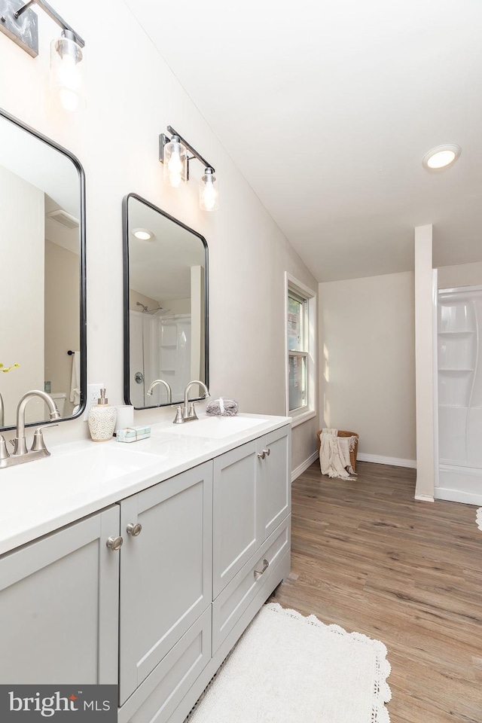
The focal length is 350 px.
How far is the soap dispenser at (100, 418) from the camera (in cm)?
122.2
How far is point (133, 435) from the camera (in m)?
1.253
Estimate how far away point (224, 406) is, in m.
1.909
